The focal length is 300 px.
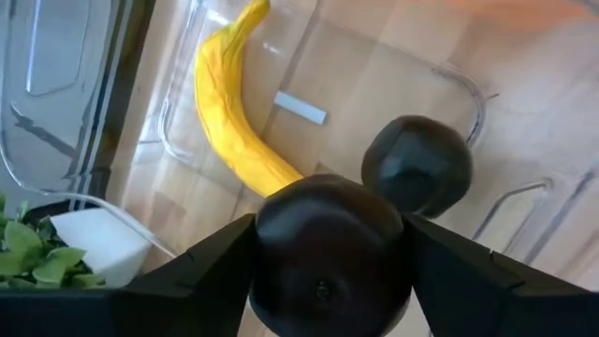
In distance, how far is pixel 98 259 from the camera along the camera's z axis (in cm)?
22.3

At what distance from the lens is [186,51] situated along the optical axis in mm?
243

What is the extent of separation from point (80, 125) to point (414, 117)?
26.8 cm

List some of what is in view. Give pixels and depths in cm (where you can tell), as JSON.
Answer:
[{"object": "dark fruit", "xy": [327, 253], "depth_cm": 8.5}, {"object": "banana", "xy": [229, 111], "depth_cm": 20.2}, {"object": "clear bin", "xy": [187, 56]}]

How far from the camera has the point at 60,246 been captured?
0.675ft

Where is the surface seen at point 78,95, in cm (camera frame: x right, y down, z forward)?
(-17.3, -5.9, 23.2)

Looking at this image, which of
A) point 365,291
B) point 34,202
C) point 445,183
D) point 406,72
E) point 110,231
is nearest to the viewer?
point 365,291

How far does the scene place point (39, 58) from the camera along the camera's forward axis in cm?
17.4

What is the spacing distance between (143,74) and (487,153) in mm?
272

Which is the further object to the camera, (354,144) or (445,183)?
(354,144)

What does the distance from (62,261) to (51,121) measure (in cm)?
9.7

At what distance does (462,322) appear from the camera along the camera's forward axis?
72 mm

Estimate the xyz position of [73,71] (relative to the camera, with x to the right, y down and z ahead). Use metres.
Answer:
(-0.160, -0.070, 0.209)

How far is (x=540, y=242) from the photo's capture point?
0.18m

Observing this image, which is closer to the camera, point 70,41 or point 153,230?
point 70,41

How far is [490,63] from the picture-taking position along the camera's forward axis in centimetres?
17.4

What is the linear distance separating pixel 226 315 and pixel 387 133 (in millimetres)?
118

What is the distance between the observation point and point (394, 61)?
0.629 feet
